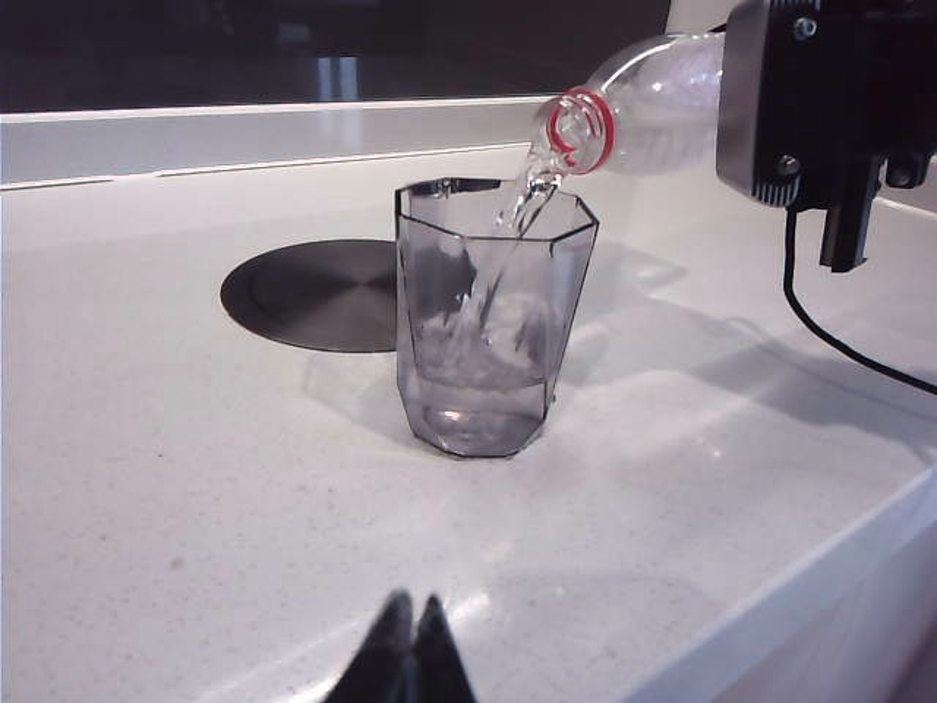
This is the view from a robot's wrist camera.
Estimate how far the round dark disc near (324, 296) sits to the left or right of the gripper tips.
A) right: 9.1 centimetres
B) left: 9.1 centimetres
B) left: 9.1 centimetres

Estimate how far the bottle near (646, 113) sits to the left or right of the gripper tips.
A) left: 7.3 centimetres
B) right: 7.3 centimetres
B) right: 7.3 centimetres

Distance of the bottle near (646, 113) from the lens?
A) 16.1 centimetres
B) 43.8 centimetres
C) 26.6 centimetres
C) 26.6 centimetres

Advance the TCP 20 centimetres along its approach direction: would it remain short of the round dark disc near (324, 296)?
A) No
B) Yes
B) Yes

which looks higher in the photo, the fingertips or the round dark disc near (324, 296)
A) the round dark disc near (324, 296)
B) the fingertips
A) the round dark disc near (324, 296)

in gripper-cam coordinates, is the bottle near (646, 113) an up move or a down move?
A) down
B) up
B) up

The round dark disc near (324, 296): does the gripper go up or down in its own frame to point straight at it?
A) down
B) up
A) down

